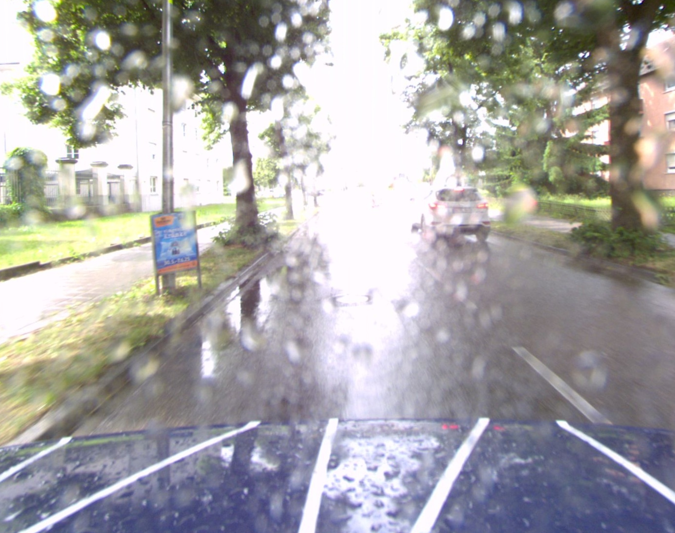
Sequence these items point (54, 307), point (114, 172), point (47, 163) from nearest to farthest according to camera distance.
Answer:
point (54, 307) → point (47, 163) → point (114, 172)

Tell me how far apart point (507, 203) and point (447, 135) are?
6.78 metres

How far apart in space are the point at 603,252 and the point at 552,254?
2030mm

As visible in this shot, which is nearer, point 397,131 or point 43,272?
point 43,272

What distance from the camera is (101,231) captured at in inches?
731

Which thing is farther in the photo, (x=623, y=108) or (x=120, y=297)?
(x=623, y=108)

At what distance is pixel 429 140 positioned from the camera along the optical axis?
2118 centimetres

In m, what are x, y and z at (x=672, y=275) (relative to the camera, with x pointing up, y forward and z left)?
(-0.10, 7.57, -5.58)

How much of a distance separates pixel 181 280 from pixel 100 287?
90.0 inches

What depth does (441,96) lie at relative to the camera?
68.4 feet

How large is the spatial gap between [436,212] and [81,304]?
8350 millimetres

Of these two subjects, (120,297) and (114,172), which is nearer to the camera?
(120,297)

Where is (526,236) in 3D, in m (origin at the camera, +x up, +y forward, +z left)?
(0.99, 13.70, -5.79)

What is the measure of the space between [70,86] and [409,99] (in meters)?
15.4

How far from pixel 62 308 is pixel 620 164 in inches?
403

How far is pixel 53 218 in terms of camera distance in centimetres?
2288

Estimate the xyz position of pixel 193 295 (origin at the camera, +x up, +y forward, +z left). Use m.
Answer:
(-0.41, 7.16, 2.27)

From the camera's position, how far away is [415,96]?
20641 millimetres

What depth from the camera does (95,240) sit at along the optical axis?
1529cm

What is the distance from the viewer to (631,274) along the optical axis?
8179 millimetres

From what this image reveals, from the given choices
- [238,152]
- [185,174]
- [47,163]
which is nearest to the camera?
[238,152]

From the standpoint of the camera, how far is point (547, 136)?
31.3 meters

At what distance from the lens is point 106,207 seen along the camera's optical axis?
1102 inches
